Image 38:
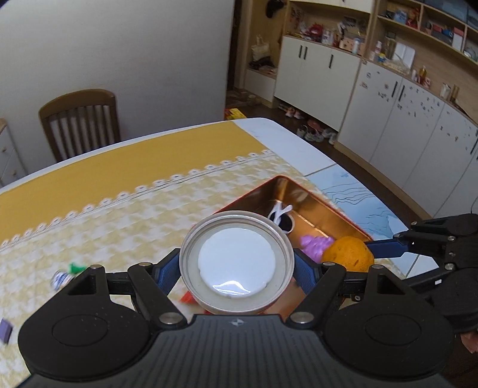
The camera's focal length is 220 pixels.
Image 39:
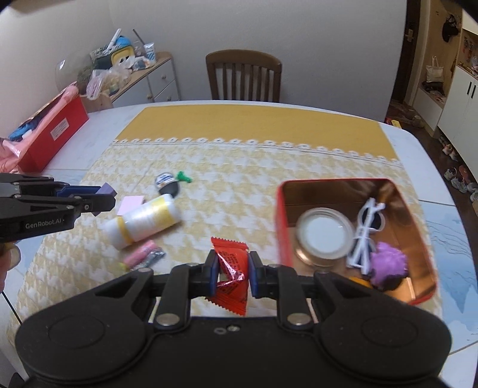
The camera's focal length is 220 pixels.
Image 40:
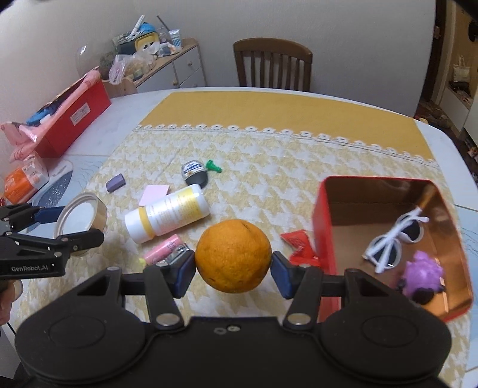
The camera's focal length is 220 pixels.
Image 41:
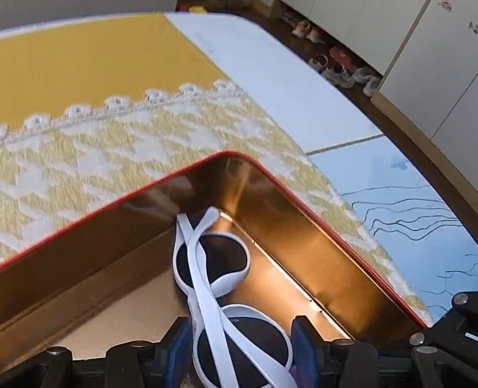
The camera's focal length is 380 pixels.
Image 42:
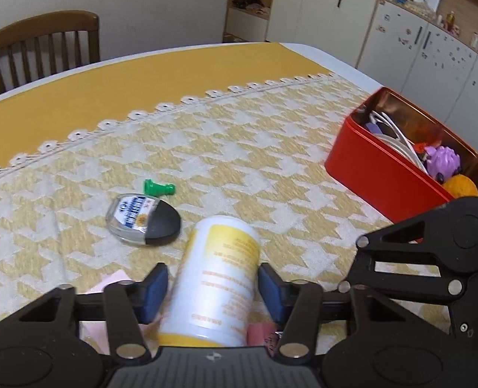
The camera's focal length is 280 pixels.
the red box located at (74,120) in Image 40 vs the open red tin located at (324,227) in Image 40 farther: The red box
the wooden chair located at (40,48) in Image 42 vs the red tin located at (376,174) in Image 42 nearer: The red tin
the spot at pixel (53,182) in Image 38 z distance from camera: 359 millimetres
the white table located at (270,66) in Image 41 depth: 412 millimetres
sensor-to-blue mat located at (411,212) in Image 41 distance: 316 millimetres
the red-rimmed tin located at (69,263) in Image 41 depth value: 162 millimetres
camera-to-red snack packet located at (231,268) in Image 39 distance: 122 millimetres
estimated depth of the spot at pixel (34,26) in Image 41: 358 millimetres
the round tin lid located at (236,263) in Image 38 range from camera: 136 millimetres
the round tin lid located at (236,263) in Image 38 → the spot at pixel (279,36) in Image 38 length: 2917 millimetres
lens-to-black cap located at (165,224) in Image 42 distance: 188 millimetres
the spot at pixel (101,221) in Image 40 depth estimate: 206 millimetres
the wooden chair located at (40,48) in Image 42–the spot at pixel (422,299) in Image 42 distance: 1117 millimetres
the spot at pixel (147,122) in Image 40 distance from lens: 492 millimetres
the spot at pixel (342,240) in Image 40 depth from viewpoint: 247 millimetres
